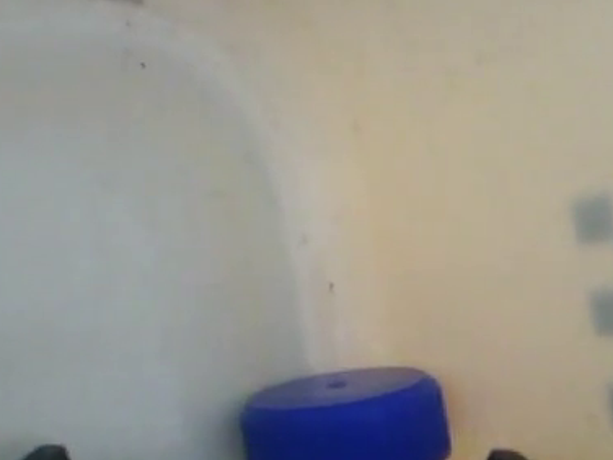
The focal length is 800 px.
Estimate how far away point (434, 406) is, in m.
0.12
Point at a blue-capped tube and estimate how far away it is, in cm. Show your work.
Position in the image: (346, 429)
Edges: (244, 446), (446, 415)
Apparent size = sqrt((446 - 244)^2 + (446 - 415)^2) = 204 px
True size ≈ 3.1 cm
Distance = focal length * true size / apparent size = 800 * 3.1 / 204 = 12.2 cm
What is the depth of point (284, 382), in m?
0.14
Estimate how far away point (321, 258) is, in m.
0.14
